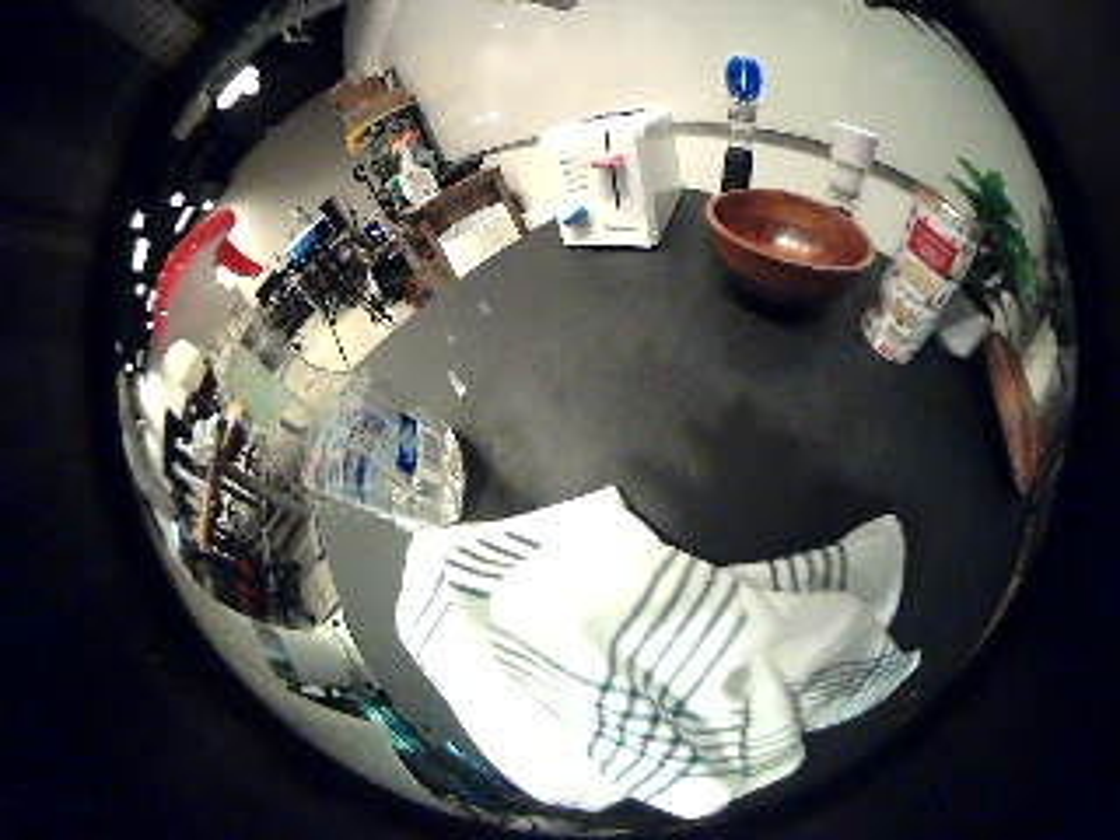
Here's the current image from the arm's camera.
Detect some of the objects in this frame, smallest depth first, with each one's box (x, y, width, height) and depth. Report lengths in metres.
- clear plastic container: [301, 388, 165, 140]; 0.127 m
- brown wooden bowl: [707, 189, 168, 115]; 0.286 m
- white toaster: [542, 108, 137, 140]; 0.293 m

